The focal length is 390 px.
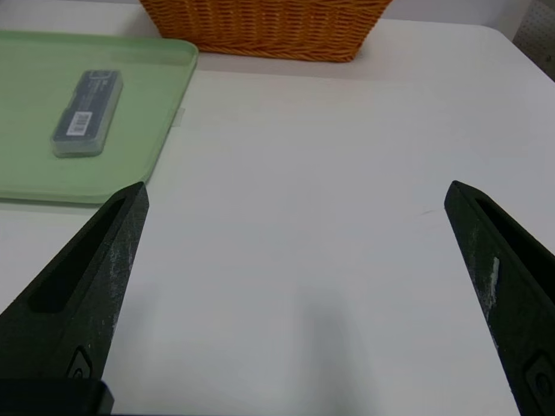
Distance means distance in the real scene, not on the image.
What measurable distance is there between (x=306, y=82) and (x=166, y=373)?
0.324 m

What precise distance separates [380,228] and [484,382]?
107 mm

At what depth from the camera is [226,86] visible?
0.397 m

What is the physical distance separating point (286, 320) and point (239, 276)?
39mm

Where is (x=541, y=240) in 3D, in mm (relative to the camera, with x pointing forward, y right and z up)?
(270, 179, -22)

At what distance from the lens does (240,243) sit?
24.8cm

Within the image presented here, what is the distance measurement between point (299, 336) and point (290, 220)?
3.35 inches

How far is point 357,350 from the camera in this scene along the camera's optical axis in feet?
0.663

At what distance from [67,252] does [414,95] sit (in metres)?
0.395

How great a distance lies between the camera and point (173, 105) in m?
0.359

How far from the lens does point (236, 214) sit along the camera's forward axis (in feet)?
0.875

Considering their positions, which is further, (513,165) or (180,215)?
(513,165)

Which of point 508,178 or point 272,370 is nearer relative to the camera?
point 272,370

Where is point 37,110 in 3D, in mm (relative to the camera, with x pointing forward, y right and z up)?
(340, -216, 87)

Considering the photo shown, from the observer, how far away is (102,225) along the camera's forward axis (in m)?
0.094

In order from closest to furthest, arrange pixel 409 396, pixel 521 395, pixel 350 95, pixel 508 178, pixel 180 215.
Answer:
pixel 521 395, pixel 409 396, pixel 180 215, pixel 508 178, pixel 350 95

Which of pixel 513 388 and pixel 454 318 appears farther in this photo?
pixel 454 318

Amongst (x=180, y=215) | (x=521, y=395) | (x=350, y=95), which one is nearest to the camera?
(x=521, y=395)

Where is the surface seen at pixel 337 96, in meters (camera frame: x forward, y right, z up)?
(0.396, 0.060, 0.112)

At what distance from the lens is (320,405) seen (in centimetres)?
18.1

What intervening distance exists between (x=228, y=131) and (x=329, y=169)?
0.309 ft

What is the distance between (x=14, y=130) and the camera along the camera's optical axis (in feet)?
1.040

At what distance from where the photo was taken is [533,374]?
3.05 inches
